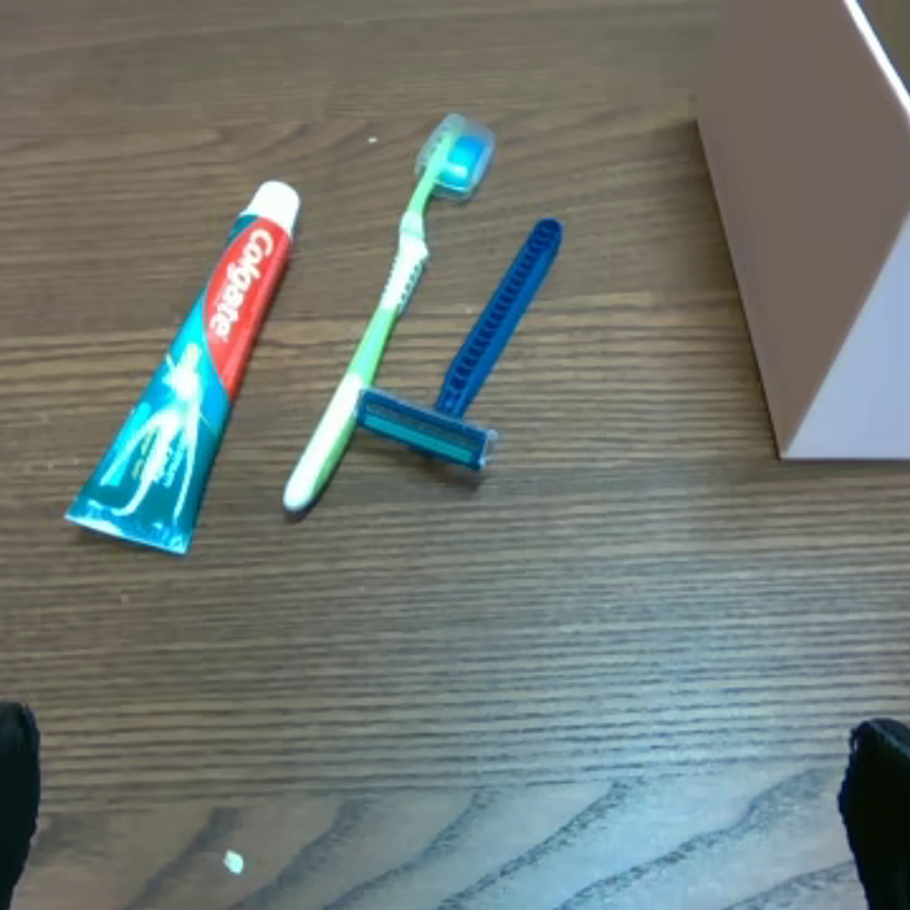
[request] To blur out the toothpaste tube for privacy, which half of the image should I blur, left or right?
[reply] left
[request] Should a centred tool travel towards or away from the left side of the frame to grab the toothpaste tube?
[reply] towards
